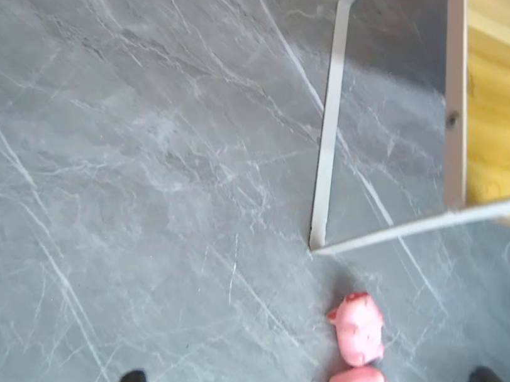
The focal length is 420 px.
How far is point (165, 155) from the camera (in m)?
0.28
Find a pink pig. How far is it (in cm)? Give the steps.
Location: (357, 320)
Edges: (346, 296), (371, 360)
Span in the image = sqrt((371 - 346)**2 + (360 - 296)**2) = 69 px
Physical span ~ 4.4 cm
Depth = focal length * physical span / span in the image = 420 * 4.4 / 69 = 26.8 cm
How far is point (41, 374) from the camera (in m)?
0.23
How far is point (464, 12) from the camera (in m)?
0.19
